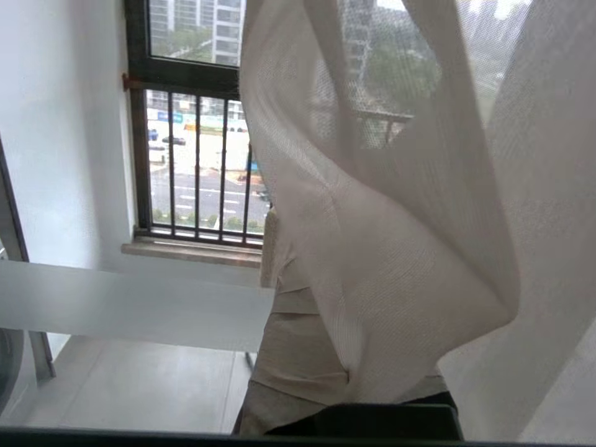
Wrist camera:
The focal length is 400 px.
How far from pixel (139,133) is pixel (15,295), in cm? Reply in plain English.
The straight-line distance between pixel (15,295) and pixel (139,133) is 160.4 centimeters.

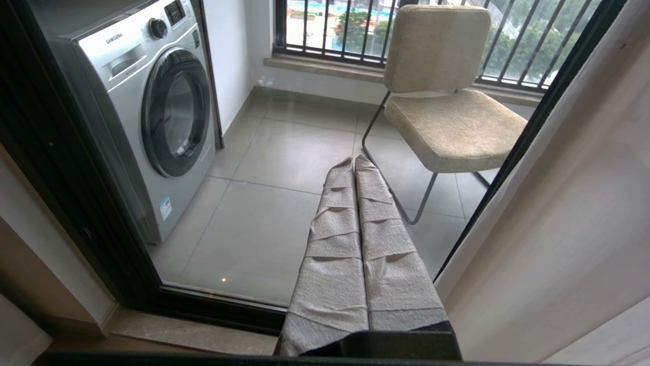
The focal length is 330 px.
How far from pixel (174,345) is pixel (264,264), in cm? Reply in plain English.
The straight-line distance between pixel (264,264) and pixel (174,345) is 40.6 centimeters.

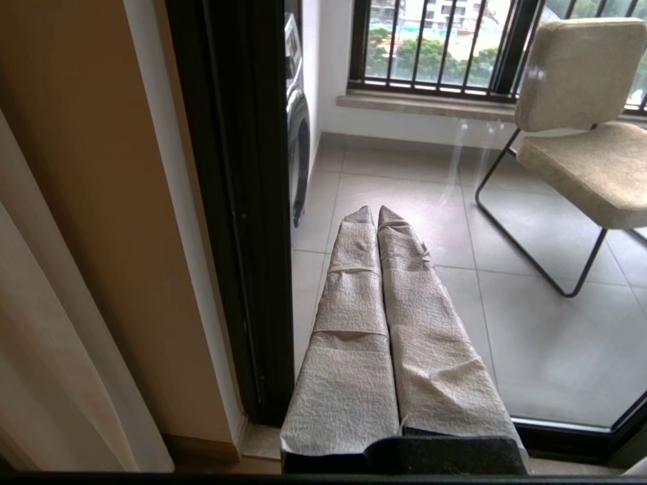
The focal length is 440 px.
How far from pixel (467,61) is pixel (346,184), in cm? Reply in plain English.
The straight-line distance between pixel (346,184) and pixel (467,61) is 81.4 centimeters.

